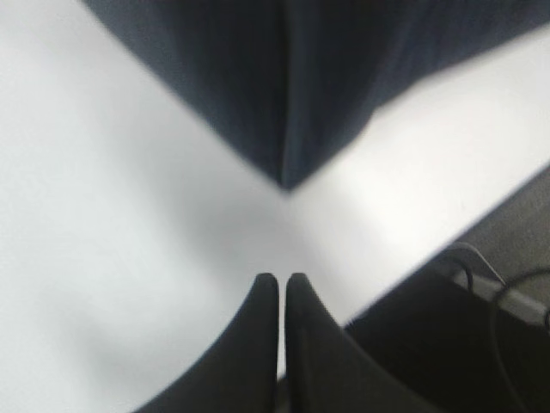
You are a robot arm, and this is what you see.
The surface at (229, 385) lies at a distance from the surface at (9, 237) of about 15.0 cm.
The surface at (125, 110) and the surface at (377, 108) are 11.7 cm apart.
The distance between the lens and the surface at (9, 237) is 17.7 cm.
